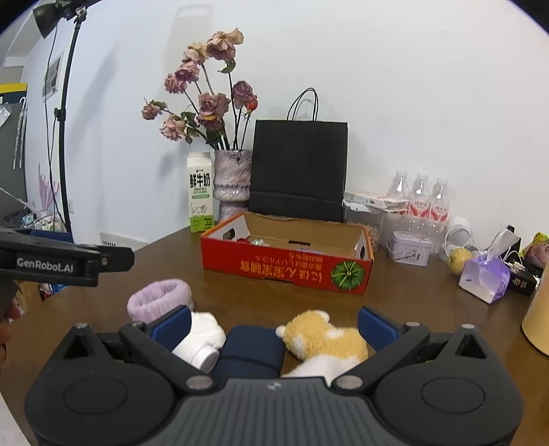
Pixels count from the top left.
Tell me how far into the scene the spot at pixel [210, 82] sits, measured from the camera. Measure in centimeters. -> 72.9 cm
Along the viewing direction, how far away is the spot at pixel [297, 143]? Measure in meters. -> 0.611 m
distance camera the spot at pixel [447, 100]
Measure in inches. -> 20.2 in
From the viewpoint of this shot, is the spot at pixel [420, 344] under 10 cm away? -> yep
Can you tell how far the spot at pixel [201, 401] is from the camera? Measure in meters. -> 0.048 m
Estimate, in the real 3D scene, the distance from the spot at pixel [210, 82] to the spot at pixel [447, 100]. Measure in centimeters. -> 76.3 cm
